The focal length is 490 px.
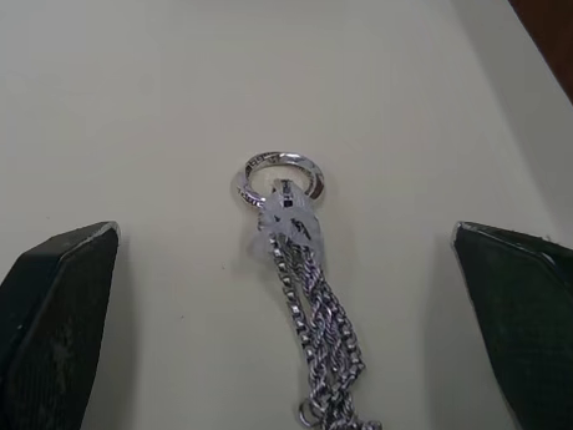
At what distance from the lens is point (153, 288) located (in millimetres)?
102

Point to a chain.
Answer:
(307, 310)

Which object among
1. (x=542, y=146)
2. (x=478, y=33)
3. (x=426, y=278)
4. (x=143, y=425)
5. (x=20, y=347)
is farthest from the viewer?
(x=478, y=33)

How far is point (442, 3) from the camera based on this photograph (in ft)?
0.582

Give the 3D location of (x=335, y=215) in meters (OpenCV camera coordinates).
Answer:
(0.011, 0.000, 0.115)

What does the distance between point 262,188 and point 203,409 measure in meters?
0.051

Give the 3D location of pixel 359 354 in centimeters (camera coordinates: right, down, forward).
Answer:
(1.4, 2.6, 9.5)

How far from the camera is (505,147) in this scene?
13.2cm

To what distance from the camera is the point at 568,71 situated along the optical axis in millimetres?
146

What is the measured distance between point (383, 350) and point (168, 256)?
4.8cm

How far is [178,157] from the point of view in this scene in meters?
0.124

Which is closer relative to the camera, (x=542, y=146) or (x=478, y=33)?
(x=542, y=146)

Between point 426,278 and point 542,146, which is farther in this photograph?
point 542,146

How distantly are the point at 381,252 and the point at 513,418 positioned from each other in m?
0.038

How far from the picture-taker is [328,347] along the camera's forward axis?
0.313 ft

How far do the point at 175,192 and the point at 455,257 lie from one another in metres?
0.065

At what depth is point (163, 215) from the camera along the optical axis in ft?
0.370

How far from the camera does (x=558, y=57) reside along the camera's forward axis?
0.150 metres
